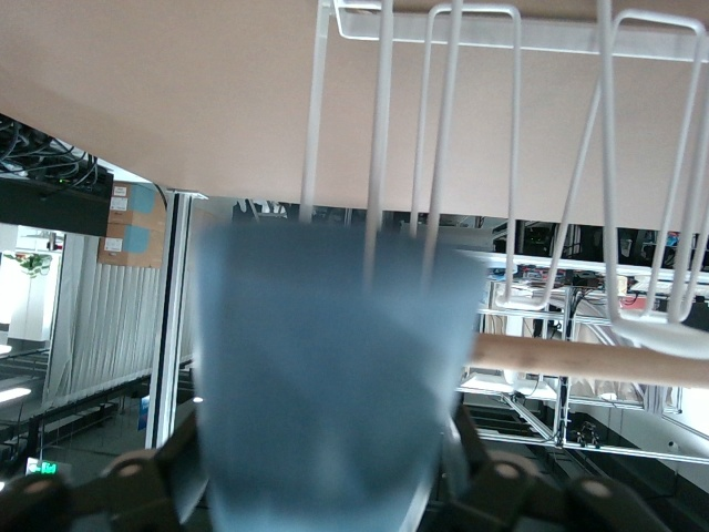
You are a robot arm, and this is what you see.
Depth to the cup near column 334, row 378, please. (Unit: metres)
Depth: 0.099m.
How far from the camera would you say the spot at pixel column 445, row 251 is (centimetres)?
I'd say 9.5cm.
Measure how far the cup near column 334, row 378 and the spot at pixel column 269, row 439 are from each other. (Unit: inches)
That's roughly 0.9in.
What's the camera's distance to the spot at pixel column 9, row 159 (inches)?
That's 21.6in.
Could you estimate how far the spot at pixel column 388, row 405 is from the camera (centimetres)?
Estimated at 10.3cm.
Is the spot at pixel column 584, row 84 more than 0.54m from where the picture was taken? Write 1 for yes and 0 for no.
0
